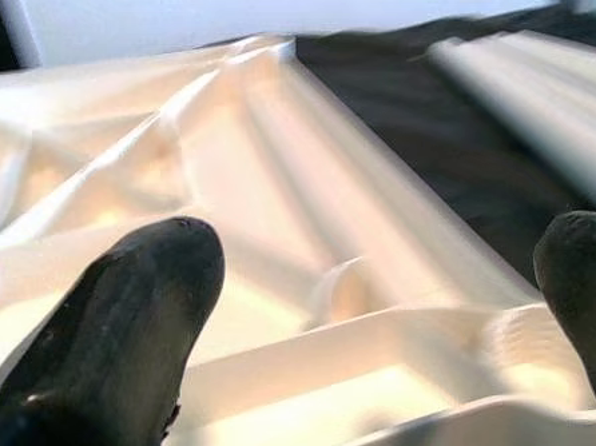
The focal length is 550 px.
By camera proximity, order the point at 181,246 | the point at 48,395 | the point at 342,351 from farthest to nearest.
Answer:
1. the point at 342,351
2. the point at 181,246
3. the point at 48,395

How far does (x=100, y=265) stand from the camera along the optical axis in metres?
0.075

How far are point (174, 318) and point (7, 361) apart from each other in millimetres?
24

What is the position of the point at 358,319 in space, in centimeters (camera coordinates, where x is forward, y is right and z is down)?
(20.7, 2.3, 3.7)

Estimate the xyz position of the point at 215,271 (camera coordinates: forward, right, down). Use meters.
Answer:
(0.101, -0.015, 0.009)

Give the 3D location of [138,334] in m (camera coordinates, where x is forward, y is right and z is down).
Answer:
(0.071, -0.020, 0.014)

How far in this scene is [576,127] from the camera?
30.8cm

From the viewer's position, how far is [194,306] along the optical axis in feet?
0.300

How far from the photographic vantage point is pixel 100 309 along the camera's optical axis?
0.222 ft

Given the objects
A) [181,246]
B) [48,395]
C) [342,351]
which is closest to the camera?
[48,395]

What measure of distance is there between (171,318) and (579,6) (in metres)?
1.006

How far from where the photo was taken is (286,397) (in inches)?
7.85

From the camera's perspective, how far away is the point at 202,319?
9.7cm

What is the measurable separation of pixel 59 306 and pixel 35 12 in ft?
2.407

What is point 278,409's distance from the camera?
0.642 ft

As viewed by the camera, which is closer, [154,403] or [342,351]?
[154,403]

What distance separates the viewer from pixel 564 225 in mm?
93

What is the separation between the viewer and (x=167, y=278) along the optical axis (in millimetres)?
81

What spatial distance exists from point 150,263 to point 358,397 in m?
0.138

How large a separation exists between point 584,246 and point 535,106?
0.988ft
